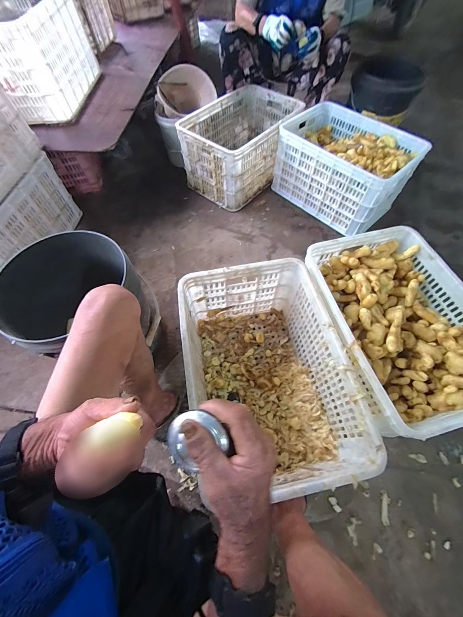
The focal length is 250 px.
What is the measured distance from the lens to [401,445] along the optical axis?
2.418ft

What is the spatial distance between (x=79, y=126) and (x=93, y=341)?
1182 mm

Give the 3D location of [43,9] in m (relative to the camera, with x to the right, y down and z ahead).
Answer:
(-0.707, -1.125, 0.927)

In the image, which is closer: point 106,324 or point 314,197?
point 106,324

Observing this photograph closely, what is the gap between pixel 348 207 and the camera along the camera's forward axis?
1.06 metres

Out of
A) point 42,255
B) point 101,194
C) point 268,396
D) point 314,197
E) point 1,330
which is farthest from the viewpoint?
point 101,194

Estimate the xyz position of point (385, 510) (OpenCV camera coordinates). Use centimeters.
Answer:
(41.4, 54.2, 66.2)

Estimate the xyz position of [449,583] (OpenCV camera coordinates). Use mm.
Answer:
(530, 669, 598)

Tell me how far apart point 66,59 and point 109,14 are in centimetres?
79.1

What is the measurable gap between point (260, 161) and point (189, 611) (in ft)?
4.48

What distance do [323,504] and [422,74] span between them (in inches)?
71.10

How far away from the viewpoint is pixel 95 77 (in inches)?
50.28

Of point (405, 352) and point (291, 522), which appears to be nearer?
point (291, 522)

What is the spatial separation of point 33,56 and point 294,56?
1167mm

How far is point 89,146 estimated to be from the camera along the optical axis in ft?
3.34

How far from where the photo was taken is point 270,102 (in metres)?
1.30

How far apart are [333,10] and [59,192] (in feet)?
4.83

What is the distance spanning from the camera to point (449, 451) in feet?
2.38

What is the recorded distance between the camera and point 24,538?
195mm

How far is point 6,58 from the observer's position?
895mm

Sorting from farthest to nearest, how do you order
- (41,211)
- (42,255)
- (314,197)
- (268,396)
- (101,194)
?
(101,194)
(314,197)
(41,211)
(268,396)
(42,255)

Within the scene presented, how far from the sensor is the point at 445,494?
2.222 ft

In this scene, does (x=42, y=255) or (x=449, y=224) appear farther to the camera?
(x=449, y=224)
